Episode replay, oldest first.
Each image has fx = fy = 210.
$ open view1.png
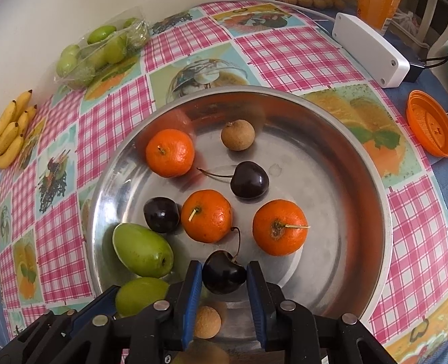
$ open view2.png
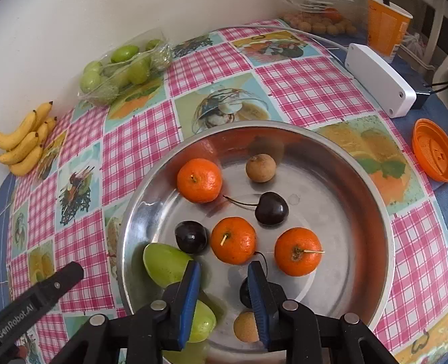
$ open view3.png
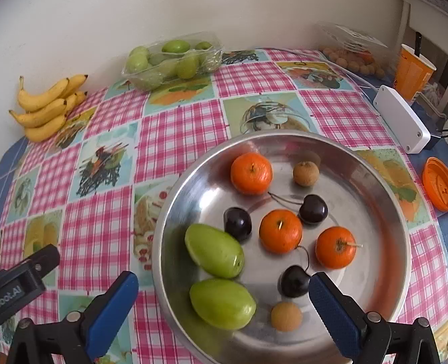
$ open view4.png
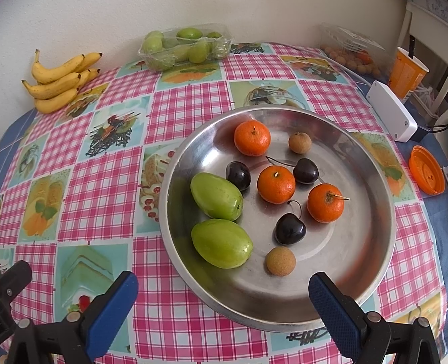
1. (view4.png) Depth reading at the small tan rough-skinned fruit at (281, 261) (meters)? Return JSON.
{"answer_m": 0.157}
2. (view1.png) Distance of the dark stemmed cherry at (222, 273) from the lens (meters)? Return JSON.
{"answer_m": 0.111}
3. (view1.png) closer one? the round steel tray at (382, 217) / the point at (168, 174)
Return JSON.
{"answer": "round steel tray at (382, 217)"}
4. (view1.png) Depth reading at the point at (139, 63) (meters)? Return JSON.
{"answer_m": 0.254}
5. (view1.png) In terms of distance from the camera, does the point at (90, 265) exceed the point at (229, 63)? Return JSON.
{"answer": false}
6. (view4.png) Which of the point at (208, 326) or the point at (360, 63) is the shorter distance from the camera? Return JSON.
{"answer": "point at (208, 326)"}
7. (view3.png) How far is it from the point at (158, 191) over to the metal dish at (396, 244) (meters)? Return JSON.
{"answer_m": 0.255}
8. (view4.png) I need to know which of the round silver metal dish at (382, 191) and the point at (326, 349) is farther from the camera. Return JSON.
{"answer": "round silver metal dish at (382, 191)"}
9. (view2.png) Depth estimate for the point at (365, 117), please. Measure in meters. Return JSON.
{"answer_m": 0.198}
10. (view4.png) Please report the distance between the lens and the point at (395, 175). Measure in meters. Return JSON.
{"answer_m": 0.215}
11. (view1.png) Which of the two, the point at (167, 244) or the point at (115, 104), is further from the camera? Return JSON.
{"answer": "point at (115, 104)"}
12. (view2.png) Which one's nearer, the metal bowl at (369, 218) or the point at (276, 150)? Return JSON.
{"answer": "metal bowl at (369, 218)"}
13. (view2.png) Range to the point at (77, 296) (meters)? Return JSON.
{"answer_m": 0.186}
